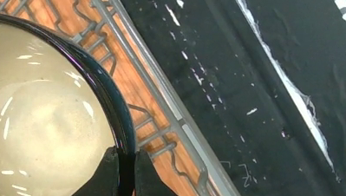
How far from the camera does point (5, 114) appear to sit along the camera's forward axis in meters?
0.177

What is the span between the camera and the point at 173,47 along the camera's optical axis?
32.4cm

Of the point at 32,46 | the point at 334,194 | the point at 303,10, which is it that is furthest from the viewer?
the point at 334,194

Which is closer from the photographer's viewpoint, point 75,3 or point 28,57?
point 28,57

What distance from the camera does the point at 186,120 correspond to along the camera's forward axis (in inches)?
13.00

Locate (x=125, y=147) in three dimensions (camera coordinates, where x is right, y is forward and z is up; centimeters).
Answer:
(-1.7, 13.2, -1.7)

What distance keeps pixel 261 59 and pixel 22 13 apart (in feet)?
0.820

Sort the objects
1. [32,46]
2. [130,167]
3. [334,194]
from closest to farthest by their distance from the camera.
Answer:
[130,167], [32,46], [334,194]

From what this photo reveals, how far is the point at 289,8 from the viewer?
277 millimetres

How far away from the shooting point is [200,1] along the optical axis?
11.94 inches

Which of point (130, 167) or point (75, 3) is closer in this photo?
point (130, 167)

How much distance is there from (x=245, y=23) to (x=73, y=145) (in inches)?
6.87

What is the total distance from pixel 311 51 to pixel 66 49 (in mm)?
201

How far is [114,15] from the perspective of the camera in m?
0.337

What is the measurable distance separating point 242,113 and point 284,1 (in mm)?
91

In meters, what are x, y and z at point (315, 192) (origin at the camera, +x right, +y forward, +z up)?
(0.109, 0.302, -0.073)

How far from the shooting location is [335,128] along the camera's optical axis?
28.4cm

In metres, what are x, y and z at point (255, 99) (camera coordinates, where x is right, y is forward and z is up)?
(0.064, 0.305, -0.001)

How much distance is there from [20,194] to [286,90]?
8.01 inches

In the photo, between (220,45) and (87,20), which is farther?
(87,20)

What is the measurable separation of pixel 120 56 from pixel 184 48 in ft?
0.212

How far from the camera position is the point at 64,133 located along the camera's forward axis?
0.577 feet

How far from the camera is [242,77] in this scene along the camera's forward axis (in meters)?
0.305
